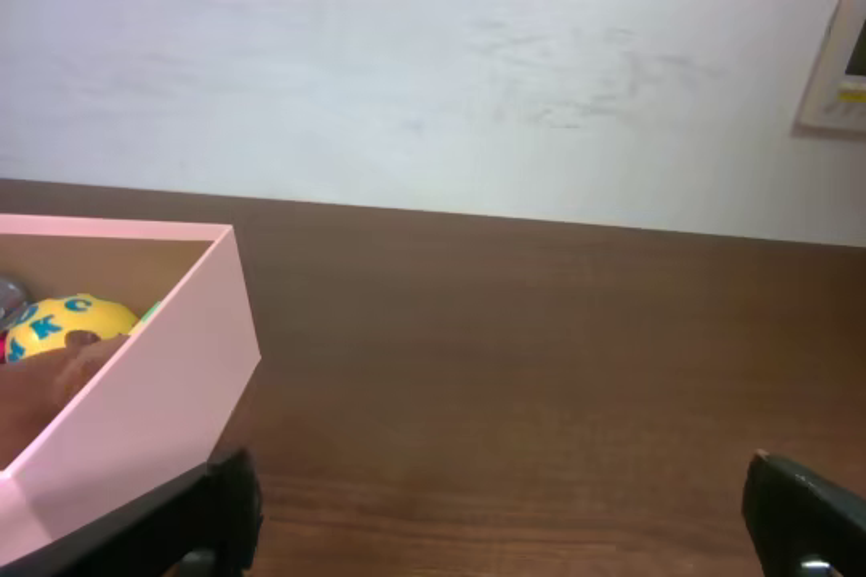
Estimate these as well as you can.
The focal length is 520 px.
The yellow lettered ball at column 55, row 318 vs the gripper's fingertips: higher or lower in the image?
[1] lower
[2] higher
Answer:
2
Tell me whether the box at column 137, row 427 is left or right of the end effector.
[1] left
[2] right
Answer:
1
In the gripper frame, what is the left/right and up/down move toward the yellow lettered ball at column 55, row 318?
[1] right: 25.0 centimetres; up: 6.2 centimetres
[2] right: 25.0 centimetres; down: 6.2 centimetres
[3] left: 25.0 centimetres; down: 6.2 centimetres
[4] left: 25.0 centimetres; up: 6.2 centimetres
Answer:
3
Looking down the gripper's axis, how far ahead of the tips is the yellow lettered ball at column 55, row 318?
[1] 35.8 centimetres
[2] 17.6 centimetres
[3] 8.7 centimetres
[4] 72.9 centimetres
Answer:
2
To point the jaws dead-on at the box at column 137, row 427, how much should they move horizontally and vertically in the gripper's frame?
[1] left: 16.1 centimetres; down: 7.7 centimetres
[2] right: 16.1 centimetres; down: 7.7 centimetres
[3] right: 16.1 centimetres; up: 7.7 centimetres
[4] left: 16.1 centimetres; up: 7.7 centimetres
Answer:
1
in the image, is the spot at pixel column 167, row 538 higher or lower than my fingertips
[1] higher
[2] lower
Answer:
2
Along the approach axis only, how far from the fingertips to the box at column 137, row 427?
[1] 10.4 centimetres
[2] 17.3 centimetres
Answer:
1
